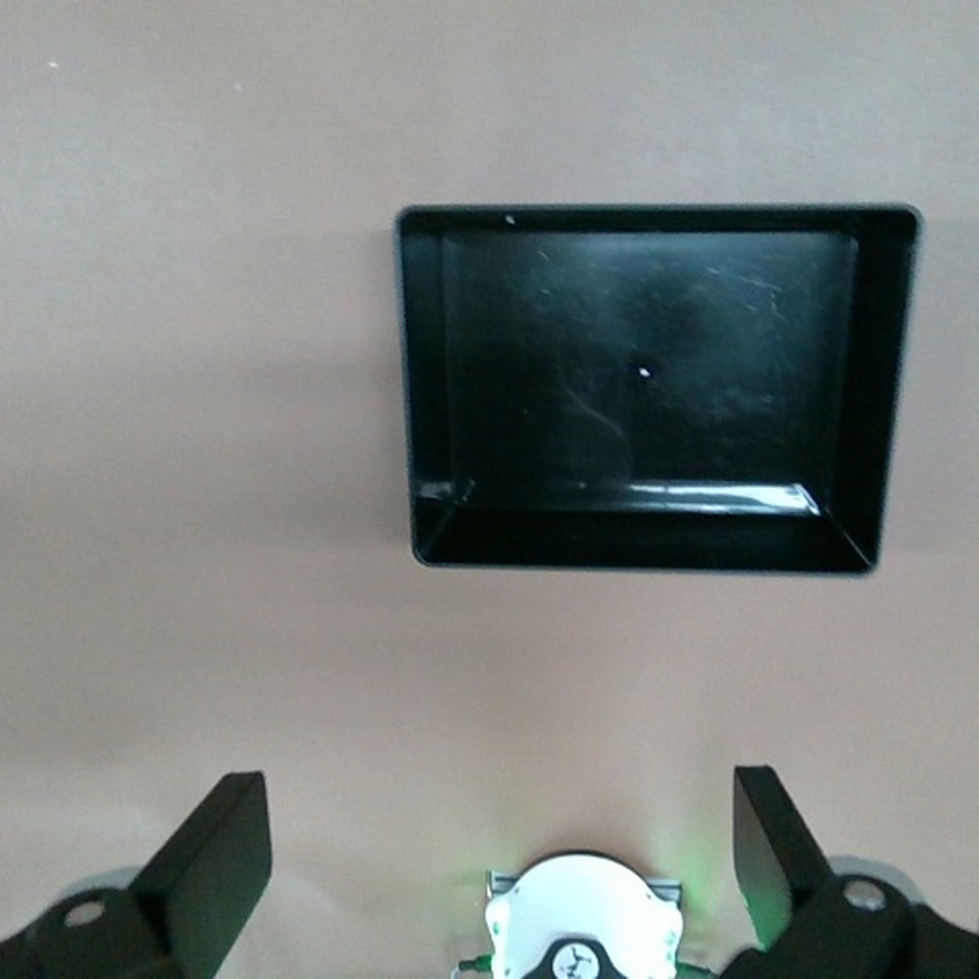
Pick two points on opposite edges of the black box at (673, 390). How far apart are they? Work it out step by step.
Actual size: about 32.7 cm
Endpoints: (406, 390), (898, 390)
Apparent size = 898 - 406 = 492 px
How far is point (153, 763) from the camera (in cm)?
75.6
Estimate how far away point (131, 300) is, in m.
0.62
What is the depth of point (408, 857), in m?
0.76
